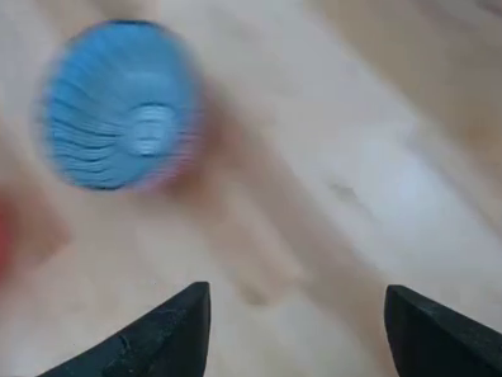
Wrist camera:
What is the Euclidean distance from the gripper fingertips to the blue bowl at x=121, y=103? Roughly is fine. -> 27 cm
